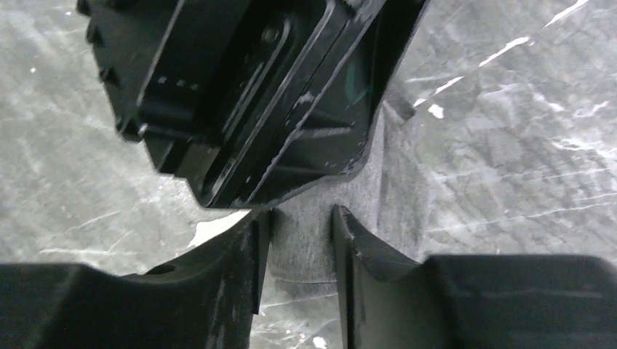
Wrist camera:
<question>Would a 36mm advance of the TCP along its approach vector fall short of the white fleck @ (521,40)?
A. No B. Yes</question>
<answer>B. Yes</answer>
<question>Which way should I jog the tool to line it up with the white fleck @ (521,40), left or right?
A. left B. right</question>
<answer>B. right</answer>
